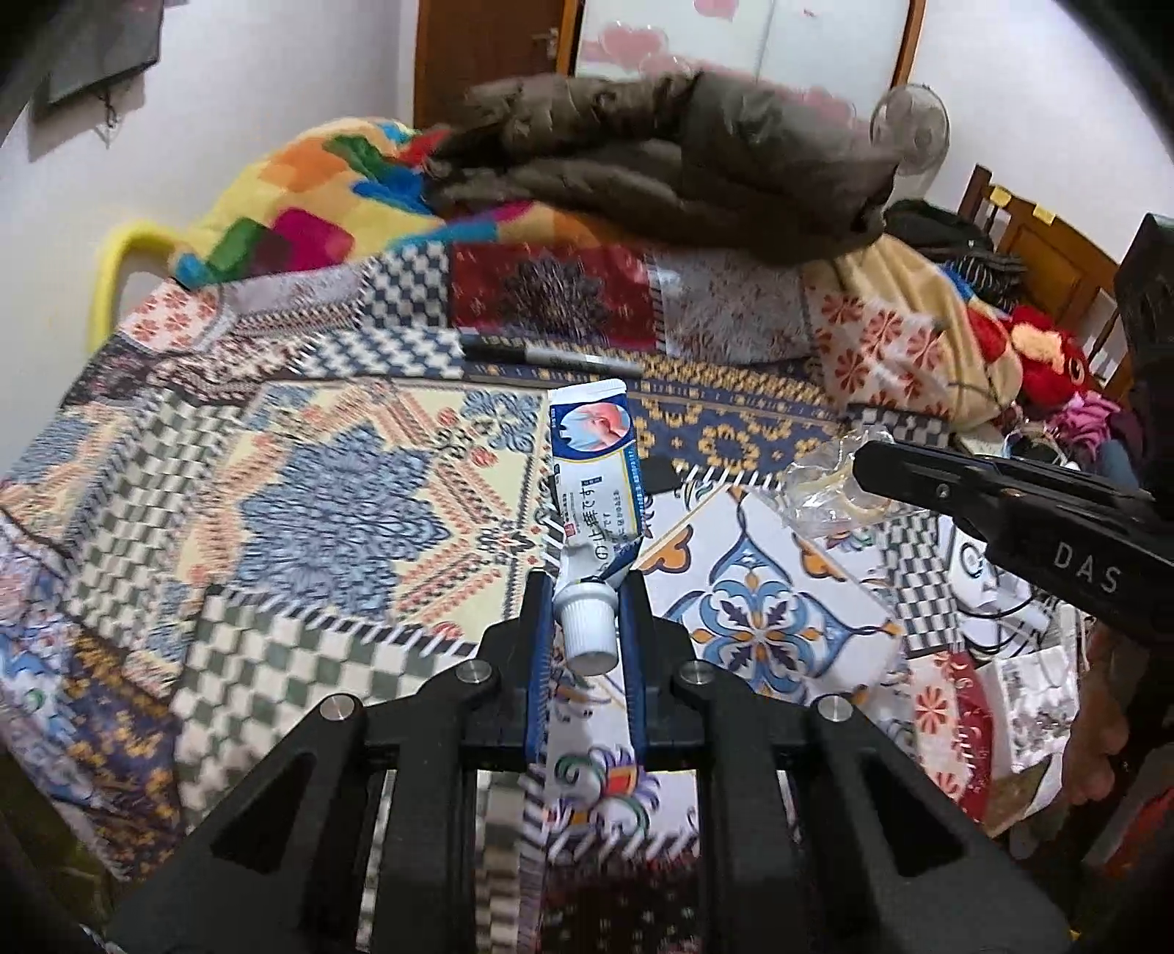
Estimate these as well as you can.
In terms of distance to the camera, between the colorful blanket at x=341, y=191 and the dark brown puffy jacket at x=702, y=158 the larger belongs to the colorful blanket.
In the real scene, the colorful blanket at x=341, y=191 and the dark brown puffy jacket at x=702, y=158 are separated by 47.3 cm, point to point.
